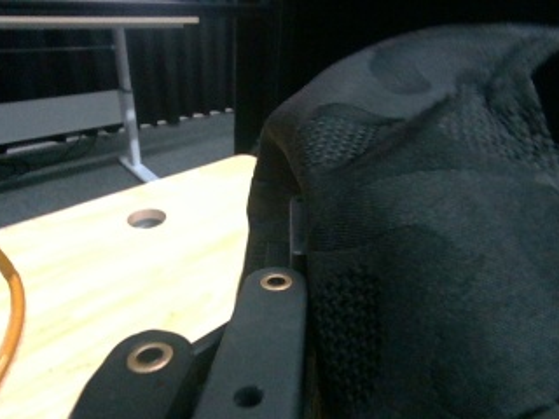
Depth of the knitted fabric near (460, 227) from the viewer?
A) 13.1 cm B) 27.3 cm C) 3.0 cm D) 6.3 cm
D
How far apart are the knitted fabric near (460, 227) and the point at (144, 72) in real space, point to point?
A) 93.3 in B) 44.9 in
A
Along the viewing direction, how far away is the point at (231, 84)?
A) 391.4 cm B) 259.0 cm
B
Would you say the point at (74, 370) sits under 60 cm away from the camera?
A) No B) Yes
B
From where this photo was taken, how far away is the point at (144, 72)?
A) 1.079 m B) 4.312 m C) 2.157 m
C
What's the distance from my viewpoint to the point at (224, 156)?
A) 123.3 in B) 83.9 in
B
